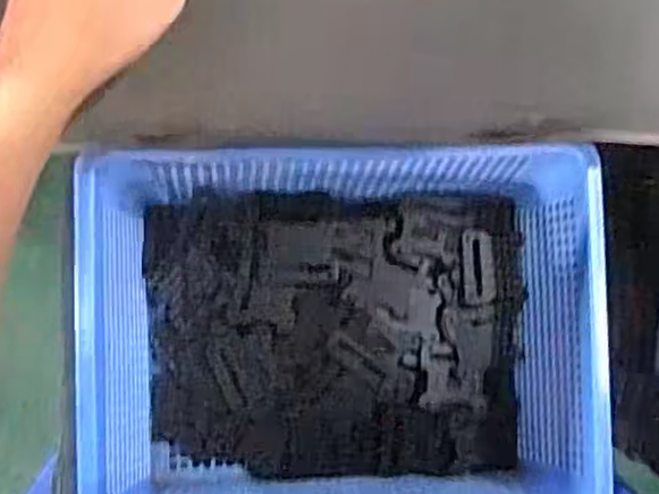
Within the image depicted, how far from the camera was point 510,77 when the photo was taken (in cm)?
53.5

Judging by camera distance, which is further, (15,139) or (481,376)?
(481,376)

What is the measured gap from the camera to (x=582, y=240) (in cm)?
47.1

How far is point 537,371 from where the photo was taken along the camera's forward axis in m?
0.522

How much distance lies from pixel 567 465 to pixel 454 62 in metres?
0.273

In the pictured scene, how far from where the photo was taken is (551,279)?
1.669ft

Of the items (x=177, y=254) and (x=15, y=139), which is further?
(x=177, y=254)

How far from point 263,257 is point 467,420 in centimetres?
17.7

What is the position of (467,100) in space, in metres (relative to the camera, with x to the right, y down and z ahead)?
(0.094, -0.099, 0.543)

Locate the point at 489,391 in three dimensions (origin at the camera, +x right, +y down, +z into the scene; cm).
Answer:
(10.9, 9.9, 53.3)

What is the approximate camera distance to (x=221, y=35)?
51.7cm

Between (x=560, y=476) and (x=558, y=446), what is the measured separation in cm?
1.8

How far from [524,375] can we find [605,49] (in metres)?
0.220

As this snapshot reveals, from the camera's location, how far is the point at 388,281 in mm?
524

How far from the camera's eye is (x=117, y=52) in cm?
34.7

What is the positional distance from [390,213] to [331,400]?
130 mm

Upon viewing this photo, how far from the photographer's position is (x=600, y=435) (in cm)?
45.6

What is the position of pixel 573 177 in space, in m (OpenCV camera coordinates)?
(0.147, -0.042, 0.478)

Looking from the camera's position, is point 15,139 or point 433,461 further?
point 433,461

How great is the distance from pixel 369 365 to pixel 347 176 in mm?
125

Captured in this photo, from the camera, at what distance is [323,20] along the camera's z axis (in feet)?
1.747
